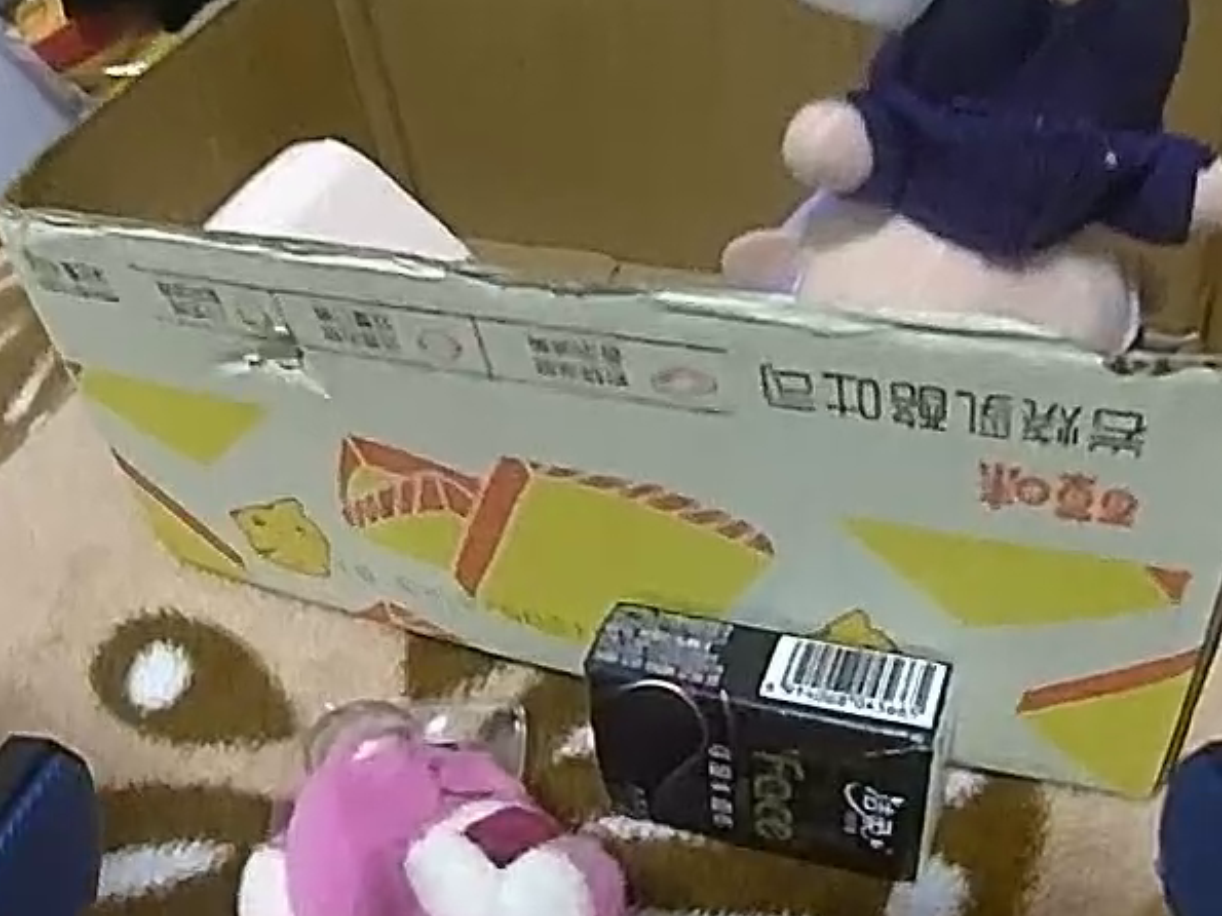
**Roughly where is the purple-clad plush relative to the camera, in mm? Use x right, y down, z forward for the axes and give x, y, z.**
[51, -31, 159]

